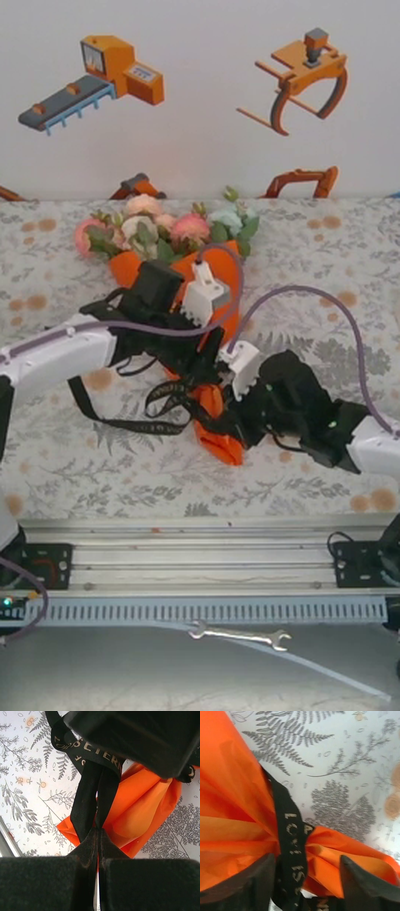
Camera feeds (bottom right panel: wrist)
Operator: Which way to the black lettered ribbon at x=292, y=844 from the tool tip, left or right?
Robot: Left
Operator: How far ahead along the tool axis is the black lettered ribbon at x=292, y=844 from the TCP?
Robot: 1.3 cm
